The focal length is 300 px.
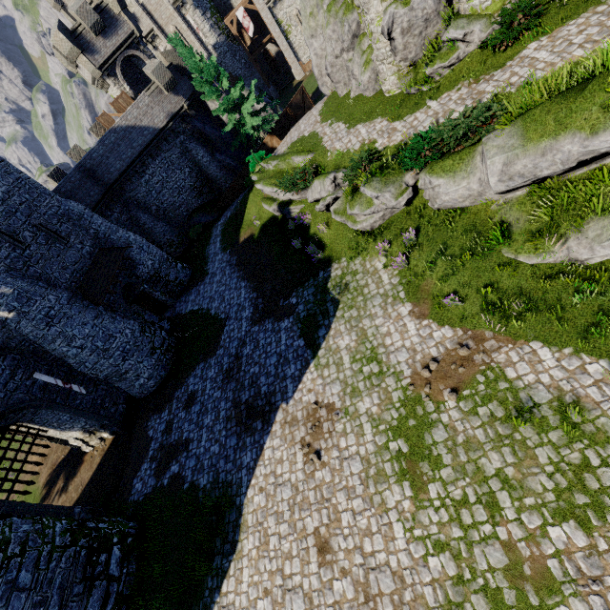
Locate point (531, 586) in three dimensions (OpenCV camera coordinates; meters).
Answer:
(4.72, 5.87, 6.36)

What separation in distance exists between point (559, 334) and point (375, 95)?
1651cm

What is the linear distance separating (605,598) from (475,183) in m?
10.9

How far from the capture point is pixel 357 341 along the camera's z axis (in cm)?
1213

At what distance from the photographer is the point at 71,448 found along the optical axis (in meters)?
23.0

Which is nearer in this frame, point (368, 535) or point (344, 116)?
point (368, 535)

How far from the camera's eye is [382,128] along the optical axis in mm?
15562

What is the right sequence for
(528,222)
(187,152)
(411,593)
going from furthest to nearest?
(187,152)
(528,222)
(411,593)

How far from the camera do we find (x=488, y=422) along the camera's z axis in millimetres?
8273

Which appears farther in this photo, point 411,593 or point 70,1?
point 70,1

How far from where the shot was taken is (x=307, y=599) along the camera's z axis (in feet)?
28.0

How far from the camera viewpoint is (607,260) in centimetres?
860

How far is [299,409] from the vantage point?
39.5 feet

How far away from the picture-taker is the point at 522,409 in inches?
314

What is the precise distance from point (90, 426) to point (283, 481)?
1585 cm

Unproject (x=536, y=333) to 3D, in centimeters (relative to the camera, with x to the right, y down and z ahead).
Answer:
(661, 80, 873)

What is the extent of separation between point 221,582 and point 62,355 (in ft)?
48.0

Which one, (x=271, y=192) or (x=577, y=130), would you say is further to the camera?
(x=271, y=192)

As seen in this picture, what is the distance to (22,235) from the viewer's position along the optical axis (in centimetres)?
1750

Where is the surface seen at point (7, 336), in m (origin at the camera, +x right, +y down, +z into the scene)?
(-16.17, 1.73, 16.56)

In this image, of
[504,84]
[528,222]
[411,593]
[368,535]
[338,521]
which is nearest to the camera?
[411,593]

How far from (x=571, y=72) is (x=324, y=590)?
17.0 meters

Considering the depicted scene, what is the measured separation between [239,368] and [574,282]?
45.2 feet
